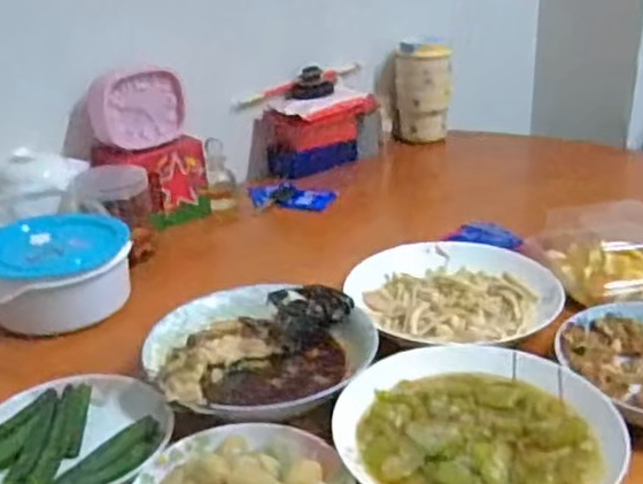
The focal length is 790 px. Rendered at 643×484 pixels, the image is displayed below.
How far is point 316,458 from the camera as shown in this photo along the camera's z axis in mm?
576

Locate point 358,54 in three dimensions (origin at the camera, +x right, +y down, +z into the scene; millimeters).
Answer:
(64, -322, 1366)

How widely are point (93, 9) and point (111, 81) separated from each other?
208mm

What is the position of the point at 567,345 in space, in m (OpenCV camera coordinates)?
(0.216, 0.090, 0.695)

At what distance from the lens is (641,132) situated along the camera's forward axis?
1.492 metres

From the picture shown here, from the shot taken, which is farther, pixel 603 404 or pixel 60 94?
pixel 60 94

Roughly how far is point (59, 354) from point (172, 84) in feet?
1.383

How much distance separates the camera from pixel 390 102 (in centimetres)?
134.6

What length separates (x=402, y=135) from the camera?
1.357 m

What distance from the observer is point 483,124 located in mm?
1570

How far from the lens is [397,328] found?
2.463ft

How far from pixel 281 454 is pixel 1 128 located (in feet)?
2.518

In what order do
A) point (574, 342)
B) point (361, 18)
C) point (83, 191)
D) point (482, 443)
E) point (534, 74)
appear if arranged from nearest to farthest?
point (482, 443) < point (574, 342) < point (83, 191) < point (361, 18) < point (534, 74)

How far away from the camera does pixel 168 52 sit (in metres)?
1.214

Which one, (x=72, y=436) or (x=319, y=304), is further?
(x=319, y=304)

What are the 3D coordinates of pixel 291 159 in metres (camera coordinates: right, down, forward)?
(-0.047, -0.128, 1.229)

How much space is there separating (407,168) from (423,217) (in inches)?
5.27

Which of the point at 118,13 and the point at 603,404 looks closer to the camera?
the point at 603,404

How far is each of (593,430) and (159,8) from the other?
890mm

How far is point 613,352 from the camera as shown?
692 millimetres

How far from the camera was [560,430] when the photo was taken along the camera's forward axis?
59.2 cm

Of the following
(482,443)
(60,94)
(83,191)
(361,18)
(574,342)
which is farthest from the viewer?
(361,18)

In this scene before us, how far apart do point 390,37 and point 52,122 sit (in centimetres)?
59.7
